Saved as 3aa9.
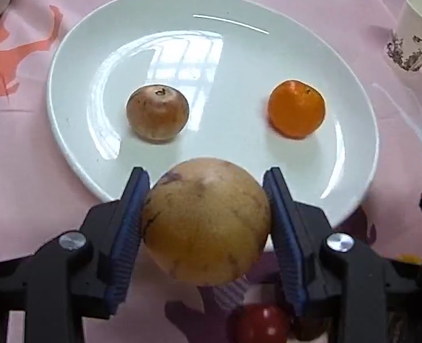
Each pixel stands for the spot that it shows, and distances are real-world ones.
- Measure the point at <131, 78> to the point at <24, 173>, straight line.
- 11.3 cm
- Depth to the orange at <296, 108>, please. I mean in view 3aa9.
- 24.9 cm
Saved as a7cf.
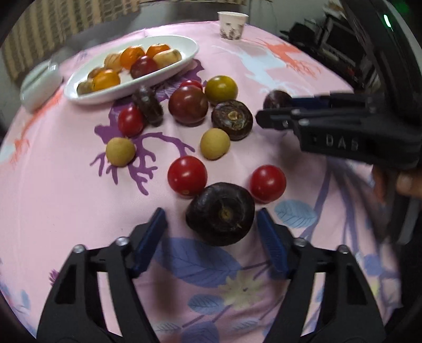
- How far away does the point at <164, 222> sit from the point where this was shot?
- 11.0 cm
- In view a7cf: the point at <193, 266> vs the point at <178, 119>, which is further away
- The point at <178, 119>
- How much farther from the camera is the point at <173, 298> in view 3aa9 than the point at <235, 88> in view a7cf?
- 2.5 cm
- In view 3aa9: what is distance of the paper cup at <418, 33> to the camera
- 31.6 cm
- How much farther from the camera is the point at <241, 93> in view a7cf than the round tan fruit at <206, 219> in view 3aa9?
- 10.4 cm
